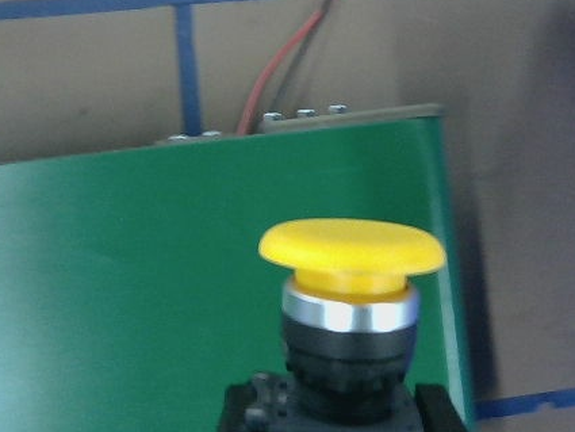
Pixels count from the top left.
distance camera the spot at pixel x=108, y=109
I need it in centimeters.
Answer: The spot at pixel x=108, y=109 sits about 32.7 cm away.
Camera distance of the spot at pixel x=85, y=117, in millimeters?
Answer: Close to 326 mm.
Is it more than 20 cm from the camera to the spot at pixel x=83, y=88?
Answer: yep
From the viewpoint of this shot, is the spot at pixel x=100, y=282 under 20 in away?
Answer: yep
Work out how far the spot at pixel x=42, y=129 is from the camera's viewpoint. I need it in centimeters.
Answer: It's 32.4 cm away.
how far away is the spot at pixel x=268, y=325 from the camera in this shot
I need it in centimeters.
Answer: The depth is 26.7 cm.
